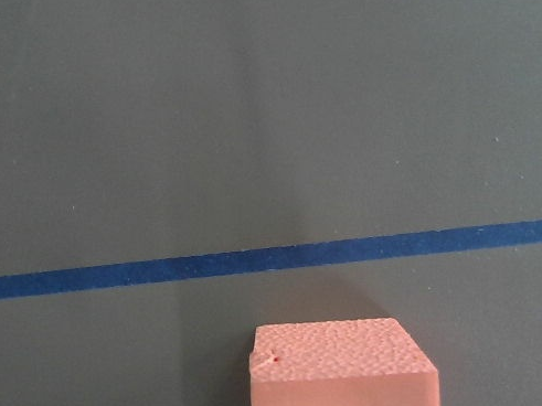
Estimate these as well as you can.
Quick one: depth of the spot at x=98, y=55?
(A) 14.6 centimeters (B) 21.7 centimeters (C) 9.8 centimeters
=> (B)
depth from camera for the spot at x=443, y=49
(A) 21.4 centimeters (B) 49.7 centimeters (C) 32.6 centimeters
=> (A)
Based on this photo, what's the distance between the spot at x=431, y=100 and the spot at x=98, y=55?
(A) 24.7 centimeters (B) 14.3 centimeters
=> (B)
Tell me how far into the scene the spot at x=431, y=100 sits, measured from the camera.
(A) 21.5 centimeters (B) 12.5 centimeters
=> (A)
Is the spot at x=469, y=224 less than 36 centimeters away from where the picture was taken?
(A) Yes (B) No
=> (A)
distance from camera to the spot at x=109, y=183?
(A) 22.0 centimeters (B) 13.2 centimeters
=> (A)
